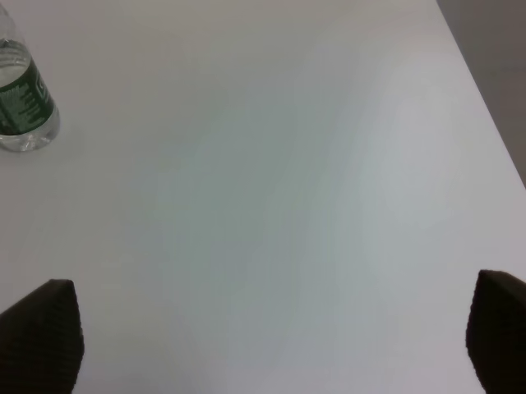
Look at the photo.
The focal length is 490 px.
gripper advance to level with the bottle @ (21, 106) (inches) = 11.9
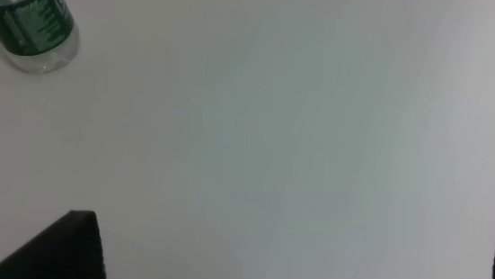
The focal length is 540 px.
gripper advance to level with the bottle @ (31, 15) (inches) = 9.7
